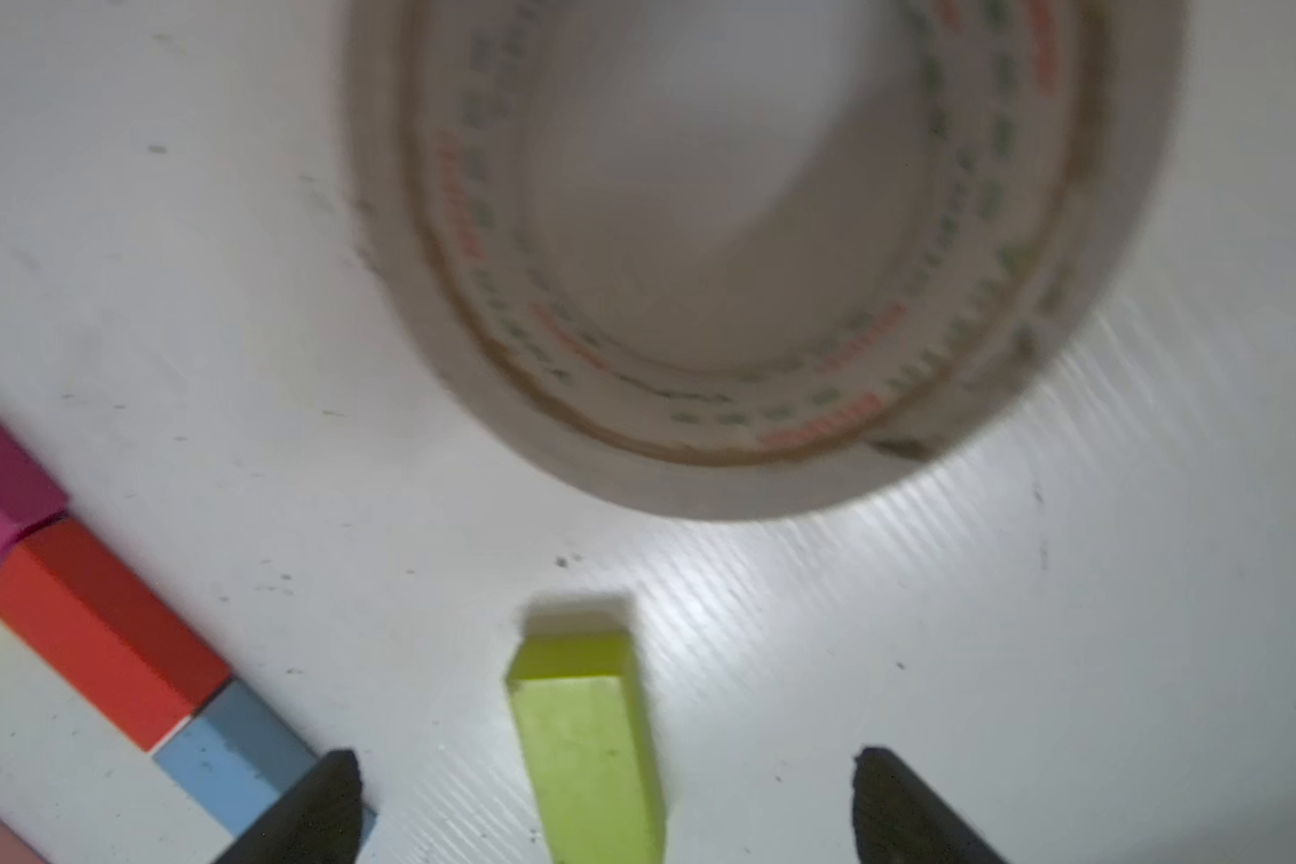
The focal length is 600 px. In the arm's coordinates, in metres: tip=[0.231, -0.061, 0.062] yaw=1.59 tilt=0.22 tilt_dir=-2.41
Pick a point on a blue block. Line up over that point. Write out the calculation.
Blue block: at (233, 757)
Spot straight below the gripper: (633, 596)
Gap right in the image ≈ -0.112 m
Gap up in the image ≈ -0.051 m
Image right, in the arm's axes = (cos(yaw), sin(yaw)) = (cos(1.59), sin(1.59)) = (-0.019, 1.000)
Image up, in the arm's axes = (-sin(yaw), cos(yaw)) = (-1.000, -0.019)
Move = gap right · image right + gap up · image up = -0.112 · (-0.019, 1.000) + (-0.051) · (-1.000, -0.019) = (0.053, -0.111) m
Target = tip + move = (0.231, -0.061) + (0.053, -0.111) = (0.284, -0.172) m
Length of the move = √(0.053² + (-0.111)²) = 0.123 m
Lined up already (within 0.02 m)? 0.123 ≥ 0.02, so no
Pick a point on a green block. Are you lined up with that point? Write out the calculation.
Green block: at (576, 698)
Spot straight below the gripper: (633, 596)
Gap right in the image ≈ -0.012 m
Gap up in the image ≈ -0.017 m
Image right, in the arm's axes = (cos(yaw), sin(yaw)) = (cos(1.59), sin(1.59)) = (-0.019, 1.000)
Image up, in the arm's axes = (-sin(yaw), cos(yaw)) = (-1.000, -0.019)
Move = gap right · image right + gap up · image up = -0.012 · (-0.019, 1.000) + (-0.017) · (-1.000, -0.019) = (0.017, -0.012) m
Target = tip + move = (0.231, -0.061) + (0.017, -0.012) = (0.248, -0.073) m
Length of the move = √(0.017² + (-0.012)²) = 0.021 m
Lined up (within 0.02 m)? 0.021 ≥ 0.02, so no
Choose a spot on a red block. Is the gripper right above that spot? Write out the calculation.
Red block: at (67, 595)
Spot straight below the gripper: (633, 596)
Gap right in the image ≈ -0.151 m
Gap up in the image ≈ -0.006 m
Image right, in the arm's axes = (cos(yaw), sin(yaw)) = (cos(1.59), sin(1.59)) = (-0.019, 1.000)
Image up, in the arm's axes = (-sin(yaw), cos(yaw)) = (-1.000, -0.019)
Move = gap right · image right + gap up · image up = -0.151 · (-0.019, 1.000) + (-0.006) · (-1.000, -0.019) = (0.009, -0.151) m
Target = tip + move = (0.231, -0.061) + (0.009, -0.151) = (0.240, -0.212) m
Length of the move = √(0.009² + (-0.151)²) = 0.151 m
Lined up (within 0.02 m)? 0.151 ≥ 0.02, so no
